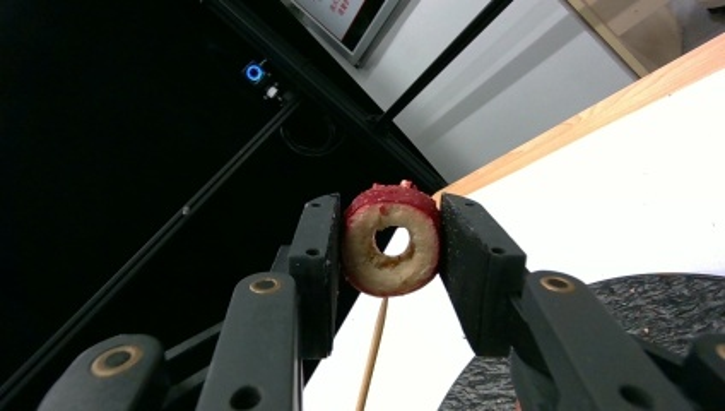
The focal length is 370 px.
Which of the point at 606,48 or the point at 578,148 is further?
the point at 606,48

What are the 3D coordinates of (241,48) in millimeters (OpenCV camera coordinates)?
(-443, -578, 1370)

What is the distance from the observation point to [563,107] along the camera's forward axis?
131.1cm

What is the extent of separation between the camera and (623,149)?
11.36 inches

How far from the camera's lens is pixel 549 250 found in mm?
280

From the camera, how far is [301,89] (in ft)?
4.527

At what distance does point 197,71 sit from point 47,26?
0.408 m

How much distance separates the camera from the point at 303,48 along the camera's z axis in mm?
1420

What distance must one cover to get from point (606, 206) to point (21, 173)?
50.98 inches

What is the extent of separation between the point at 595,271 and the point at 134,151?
4.045 feet

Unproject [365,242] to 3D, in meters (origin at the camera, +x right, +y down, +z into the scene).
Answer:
(0.001, 0.010, 0.096)

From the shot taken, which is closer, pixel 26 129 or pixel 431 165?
pixel 26 129

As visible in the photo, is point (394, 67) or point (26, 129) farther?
point (394, 67)

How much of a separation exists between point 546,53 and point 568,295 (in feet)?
4.623

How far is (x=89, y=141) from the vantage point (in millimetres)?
1068

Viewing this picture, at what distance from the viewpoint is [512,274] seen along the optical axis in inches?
2.84

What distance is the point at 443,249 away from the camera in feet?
0.324

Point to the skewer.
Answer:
(371, 355)

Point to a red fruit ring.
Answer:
[392,250]
